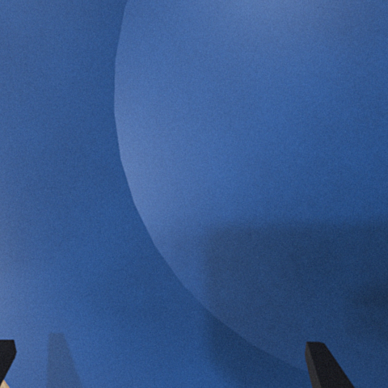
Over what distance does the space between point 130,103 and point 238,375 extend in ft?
0.233

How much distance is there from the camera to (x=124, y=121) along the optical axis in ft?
0.341

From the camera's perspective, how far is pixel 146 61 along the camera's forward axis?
10.0 cm

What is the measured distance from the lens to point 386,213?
0.093 meters

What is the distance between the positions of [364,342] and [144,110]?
7.5 cm

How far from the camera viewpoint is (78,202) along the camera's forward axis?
10.7cm

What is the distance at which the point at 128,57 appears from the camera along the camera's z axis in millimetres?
100

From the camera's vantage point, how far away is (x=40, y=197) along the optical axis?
0.348 ft

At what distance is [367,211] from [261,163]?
2.6 cm

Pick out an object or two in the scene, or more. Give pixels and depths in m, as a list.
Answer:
- plate (238, 186): 0.100 m

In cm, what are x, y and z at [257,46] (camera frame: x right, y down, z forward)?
(1.4, -3.2, 9.3)

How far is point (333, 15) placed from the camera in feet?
0.288

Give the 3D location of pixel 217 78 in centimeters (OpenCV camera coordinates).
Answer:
(0.5, -2.6, 9.6)

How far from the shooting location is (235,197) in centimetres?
10.1

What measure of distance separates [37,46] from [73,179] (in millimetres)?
31
